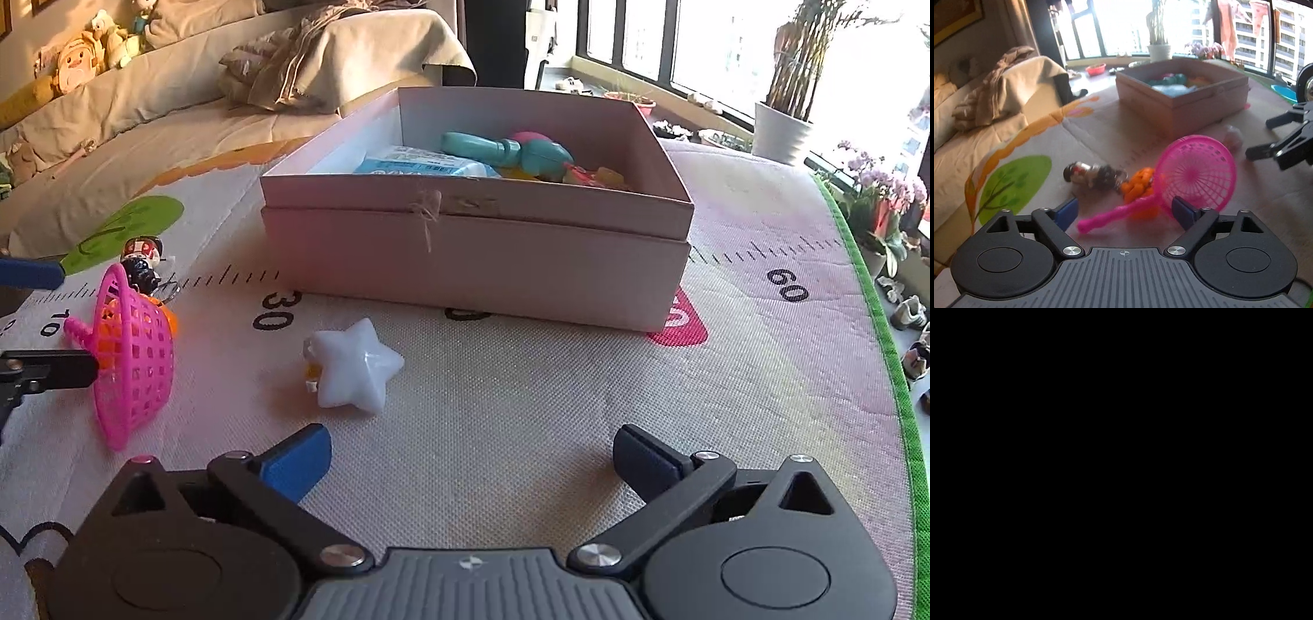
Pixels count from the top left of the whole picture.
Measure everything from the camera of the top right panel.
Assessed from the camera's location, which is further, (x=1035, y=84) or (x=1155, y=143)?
(x=1035, y=84)

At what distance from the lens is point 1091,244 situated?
14.8 cm

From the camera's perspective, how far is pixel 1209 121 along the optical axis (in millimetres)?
249

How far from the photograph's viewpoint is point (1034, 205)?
19.3 cm

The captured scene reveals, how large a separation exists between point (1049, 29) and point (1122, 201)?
140.1 centimetres

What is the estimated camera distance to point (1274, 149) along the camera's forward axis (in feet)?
0.462

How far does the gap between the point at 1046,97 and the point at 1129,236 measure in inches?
32.91

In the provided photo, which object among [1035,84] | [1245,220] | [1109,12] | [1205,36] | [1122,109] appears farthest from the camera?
[1109,12]

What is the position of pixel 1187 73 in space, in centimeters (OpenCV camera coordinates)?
(16.1, -20.8, 39.1)

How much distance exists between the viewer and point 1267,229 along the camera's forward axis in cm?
6.2

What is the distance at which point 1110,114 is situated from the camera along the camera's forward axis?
329 mm

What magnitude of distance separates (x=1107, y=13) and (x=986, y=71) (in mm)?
2195

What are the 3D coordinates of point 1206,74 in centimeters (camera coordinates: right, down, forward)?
(18.5, -18.3, 33.6)

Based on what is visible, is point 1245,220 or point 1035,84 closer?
point 1245,220

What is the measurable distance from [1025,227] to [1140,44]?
2797 mm

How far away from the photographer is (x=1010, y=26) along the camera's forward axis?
732 millimetres

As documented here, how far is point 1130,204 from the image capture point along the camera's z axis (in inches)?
5.99
